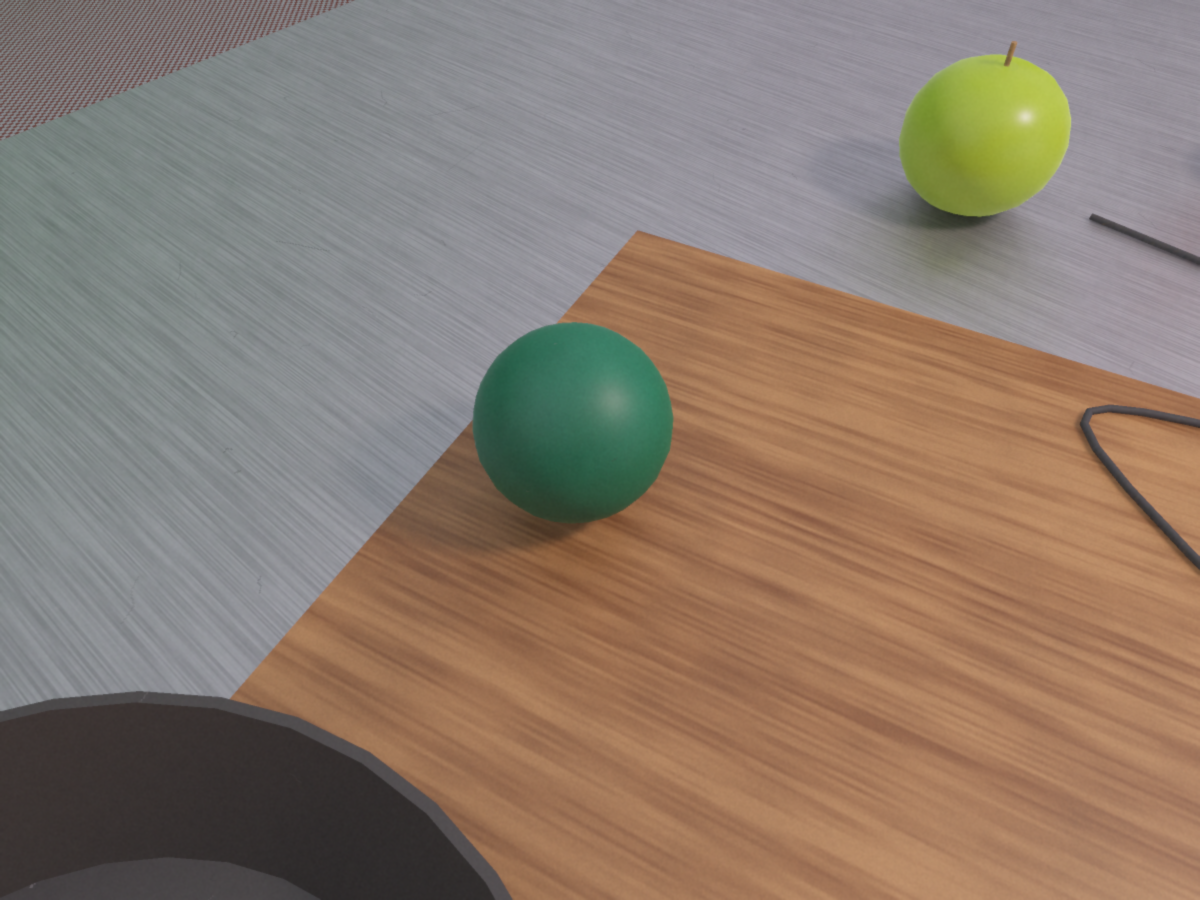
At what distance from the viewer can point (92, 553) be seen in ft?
0.975

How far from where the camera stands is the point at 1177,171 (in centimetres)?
44.9

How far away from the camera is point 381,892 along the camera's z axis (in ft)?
0.683

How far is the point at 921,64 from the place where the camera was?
1.745 feet

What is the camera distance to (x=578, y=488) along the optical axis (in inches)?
10.36

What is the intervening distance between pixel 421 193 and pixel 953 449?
0.286m

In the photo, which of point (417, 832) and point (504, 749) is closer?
point (417, 832)

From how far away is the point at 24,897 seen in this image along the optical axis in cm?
22.1

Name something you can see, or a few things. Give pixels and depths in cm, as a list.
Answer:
- ball (572, 422): 25.6 cm

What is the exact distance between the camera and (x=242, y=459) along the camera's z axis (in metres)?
0.325

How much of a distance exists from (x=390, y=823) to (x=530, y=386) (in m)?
0.124

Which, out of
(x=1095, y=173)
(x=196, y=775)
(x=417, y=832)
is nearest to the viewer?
(x=417, y=832)

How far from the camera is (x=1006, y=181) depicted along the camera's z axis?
15.13 inches

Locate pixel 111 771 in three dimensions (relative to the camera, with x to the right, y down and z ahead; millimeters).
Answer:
(-123, 81, 218)

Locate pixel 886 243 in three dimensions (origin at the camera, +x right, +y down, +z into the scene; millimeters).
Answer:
(136, -98, 410)

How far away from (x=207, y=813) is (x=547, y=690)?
0.096 metres

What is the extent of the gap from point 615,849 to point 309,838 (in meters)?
0.079

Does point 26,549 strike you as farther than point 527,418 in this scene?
Yes
